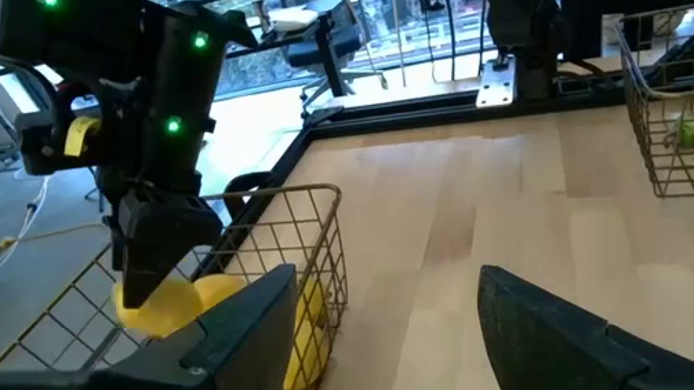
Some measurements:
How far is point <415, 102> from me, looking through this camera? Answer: It's roughly 0.726 metres from the lens.
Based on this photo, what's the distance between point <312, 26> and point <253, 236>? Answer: About 1.661 metres.
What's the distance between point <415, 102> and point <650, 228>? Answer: Approximately 0.408 metres.
